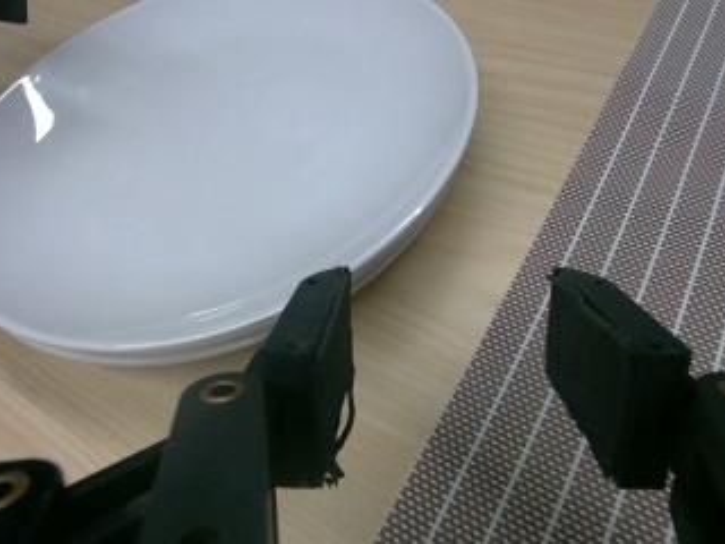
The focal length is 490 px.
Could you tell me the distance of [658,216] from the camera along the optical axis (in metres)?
0.162

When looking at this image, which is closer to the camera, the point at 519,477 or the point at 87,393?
the point at 519,477

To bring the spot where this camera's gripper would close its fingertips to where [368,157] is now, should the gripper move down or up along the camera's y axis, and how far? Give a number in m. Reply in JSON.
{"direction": "up", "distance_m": 0.052}

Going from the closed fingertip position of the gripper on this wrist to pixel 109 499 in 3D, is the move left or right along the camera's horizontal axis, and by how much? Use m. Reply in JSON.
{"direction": "left", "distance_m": 0.050}

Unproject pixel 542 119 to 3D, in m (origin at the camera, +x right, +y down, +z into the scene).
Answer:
(0.075, -0.064, 0.198)

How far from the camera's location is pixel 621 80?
0.201 meters

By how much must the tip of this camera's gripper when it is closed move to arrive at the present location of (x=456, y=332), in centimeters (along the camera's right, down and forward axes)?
(1.1, 1.3, 4.3)

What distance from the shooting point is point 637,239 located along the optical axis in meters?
0.159

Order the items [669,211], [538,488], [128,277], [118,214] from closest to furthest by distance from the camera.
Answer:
[538,488], [669,211], [128,277], [118,214]

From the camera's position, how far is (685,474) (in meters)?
0.062

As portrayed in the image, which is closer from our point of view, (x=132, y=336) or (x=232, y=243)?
(x=132, y=336)

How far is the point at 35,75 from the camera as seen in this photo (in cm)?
22.9

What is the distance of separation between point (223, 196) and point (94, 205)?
2.07 inches

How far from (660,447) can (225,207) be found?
17.0 centimetres

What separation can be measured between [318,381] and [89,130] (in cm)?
21.1

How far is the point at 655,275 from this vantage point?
0.495 ft

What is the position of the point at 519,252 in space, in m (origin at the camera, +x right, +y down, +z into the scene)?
(0.054, -0.007, 0.166)

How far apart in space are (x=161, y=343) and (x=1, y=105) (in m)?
0.153

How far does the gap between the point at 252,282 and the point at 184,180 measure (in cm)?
6.7

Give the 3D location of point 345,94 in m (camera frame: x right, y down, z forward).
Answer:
(-0.007, -0.079, 0.219)

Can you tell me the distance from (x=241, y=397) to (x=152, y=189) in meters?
0.168

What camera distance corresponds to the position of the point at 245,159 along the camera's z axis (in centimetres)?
21.1

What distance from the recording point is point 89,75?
24.1 centimetres

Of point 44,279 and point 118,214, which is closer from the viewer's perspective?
point 44,279

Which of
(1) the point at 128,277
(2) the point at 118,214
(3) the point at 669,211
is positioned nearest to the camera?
(3) the point at 669,211

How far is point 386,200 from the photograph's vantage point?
17.7 centimetres

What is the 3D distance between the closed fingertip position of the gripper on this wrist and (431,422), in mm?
48
